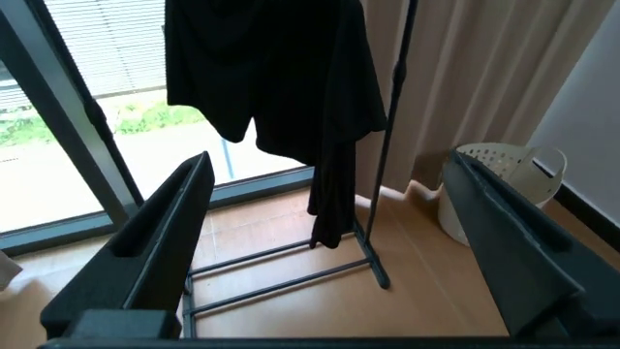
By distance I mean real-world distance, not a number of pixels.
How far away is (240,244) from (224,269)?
0.150m

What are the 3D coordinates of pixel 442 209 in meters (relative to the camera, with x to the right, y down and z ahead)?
(0.609, 0.158, 1.409)

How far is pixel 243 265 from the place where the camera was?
136.1 cm

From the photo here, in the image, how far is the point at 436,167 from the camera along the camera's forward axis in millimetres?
1454

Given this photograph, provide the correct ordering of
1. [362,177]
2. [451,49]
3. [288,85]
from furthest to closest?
1. [362,177]
2. [451,49]
3. [288,85]

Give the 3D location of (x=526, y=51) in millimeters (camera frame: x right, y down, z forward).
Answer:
(809, -452, 1147)

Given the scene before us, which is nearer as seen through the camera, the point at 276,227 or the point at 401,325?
the point at 401,325

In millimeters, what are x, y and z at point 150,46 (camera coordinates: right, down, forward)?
(-517, -426, 1034)

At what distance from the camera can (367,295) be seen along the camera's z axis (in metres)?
1.234

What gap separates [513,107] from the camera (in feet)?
4.649

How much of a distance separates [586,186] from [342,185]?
1396mm

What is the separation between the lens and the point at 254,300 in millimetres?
1231

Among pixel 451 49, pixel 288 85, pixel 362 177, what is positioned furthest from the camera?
pixel 362 177

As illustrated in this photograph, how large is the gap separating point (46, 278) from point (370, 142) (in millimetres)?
1495

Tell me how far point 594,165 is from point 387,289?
1110 mm

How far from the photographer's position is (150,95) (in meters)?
1.171

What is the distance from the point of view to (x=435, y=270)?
1302 millimetres

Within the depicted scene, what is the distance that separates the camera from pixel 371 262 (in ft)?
4.352

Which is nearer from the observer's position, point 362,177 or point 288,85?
point 288,85

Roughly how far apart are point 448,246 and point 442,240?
0.035m

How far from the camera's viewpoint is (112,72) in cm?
106.9

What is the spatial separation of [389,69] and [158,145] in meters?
0.997
